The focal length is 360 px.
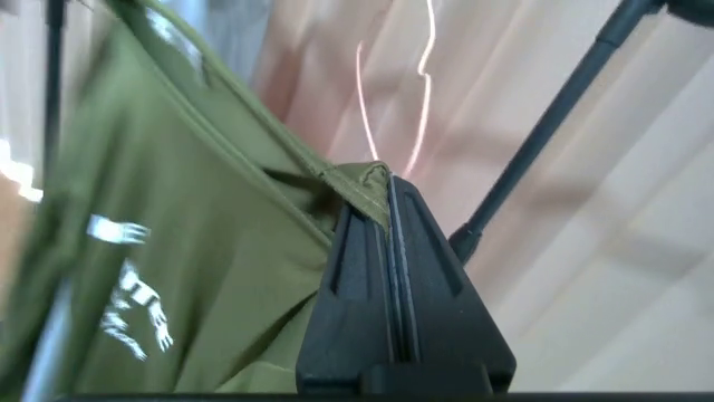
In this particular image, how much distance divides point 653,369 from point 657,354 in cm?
3.4

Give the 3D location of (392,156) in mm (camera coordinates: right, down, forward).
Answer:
(68, -87, 672)

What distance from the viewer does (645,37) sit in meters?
0.501

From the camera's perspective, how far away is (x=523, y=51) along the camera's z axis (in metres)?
0.546

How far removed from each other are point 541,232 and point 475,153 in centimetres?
18.7

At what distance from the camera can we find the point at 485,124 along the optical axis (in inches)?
23.62

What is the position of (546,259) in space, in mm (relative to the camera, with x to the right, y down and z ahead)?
(347, 101, 656)

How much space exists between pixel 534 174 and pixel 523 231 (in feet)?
0.353

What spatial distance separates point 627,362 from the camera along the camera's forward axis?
0.677 metres

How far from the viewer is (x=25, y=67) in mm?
784

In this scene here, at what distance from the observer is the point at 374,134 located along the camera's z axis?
26.24 inches

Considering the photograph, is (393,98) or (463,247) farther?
(393,98)

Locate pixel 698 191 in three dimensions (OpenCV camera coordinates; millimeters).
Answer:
(526, -20, 547)

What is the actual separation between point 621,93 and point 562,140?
10.0 cm

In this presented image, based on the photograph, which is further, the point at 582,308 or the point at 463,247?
the point at 582,308

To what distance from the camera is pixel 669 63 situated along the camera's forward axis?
50.3 cm

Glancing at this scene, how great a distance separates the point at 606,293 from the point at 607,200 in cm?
17.8

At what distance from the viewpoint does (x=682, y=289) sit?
0.604 metres

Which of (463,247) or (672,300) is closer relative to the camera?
(463,247)

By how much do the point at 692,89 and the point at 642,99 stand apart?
0.196ft

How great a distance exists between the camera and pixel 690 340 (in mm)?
621
